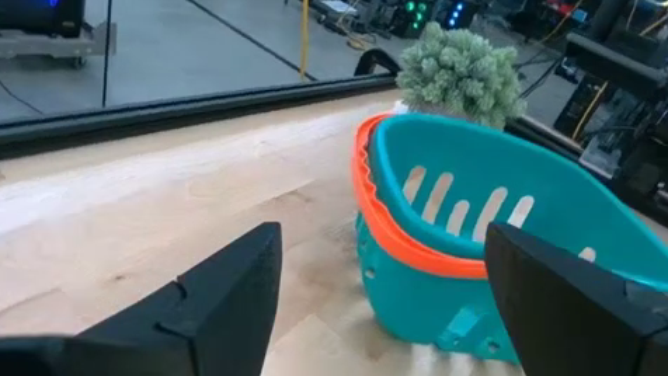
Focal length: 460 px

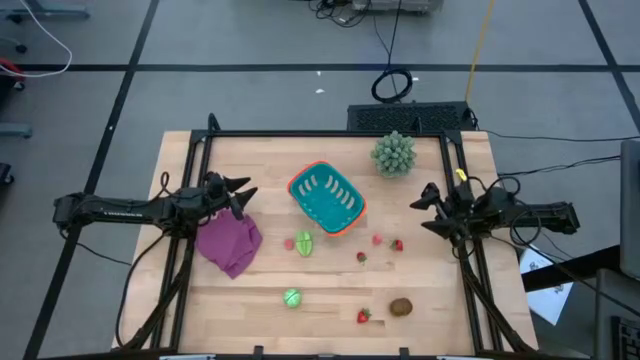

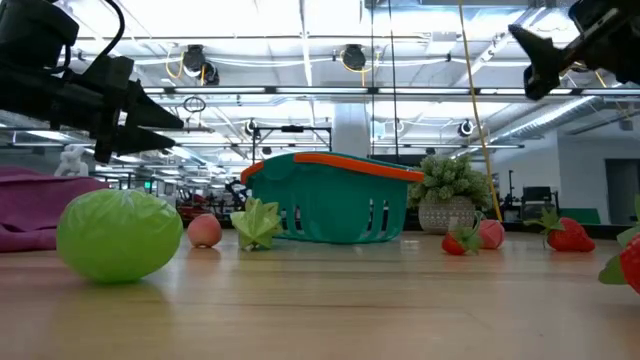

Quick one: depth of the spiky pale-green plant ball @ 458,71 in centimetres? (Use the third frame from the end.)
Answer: 48.1cm
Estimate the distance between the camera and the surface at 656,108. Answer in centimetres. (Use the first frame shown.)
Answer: 59.4cm
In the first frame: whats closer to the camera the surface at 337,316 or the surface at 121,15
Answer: the surface at 337,316
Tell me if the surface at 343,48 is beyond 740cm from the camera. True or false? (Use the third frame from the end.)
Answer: false
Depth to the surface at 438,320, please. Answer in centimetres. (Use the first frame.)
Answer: 26.0cm
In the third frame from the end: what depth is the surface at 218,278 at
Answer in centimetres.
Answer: 7.7cm
